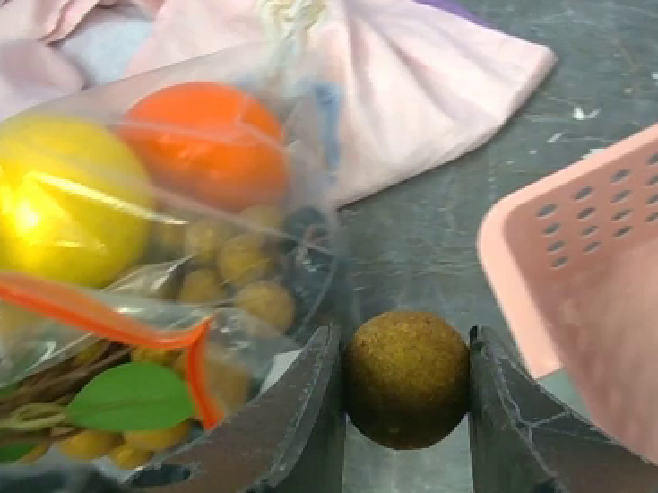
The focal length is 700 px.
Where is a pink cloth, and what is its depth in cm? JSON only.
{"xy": [431, 83], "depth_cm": 35.7}
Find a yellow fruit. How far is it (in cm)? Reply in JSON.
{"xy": [45, 199], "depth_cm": 25.4}
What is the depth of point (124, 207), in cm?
26.8
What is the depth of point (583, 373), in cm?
30.0
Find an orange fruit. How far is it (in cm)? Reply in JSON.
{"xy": [205, 137], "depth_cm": 30.1}
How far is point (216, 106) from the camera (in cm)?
31.7
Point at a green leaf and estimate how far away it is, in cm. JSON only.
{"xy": [137, 397], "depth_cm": 22.9}
